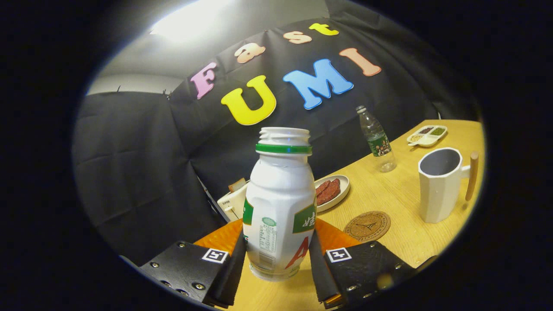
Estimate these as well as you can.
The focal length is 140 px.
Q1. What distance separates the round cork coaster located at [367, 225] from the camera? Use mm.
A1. About 191mm.

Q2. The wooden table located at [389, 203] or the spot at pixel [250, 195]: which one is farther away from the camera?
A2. The wooden table located at [389, 203].

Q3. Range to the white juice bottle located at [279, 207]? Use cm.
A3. About 8.1cm.

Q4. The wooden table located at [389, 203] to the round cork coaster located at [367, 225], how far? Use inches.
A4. About 3.1in.

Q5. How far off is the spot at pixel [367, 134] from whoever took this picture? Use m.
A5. About 0.338m.

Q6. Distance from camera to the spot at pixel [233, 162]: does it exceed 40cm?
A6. Yes.

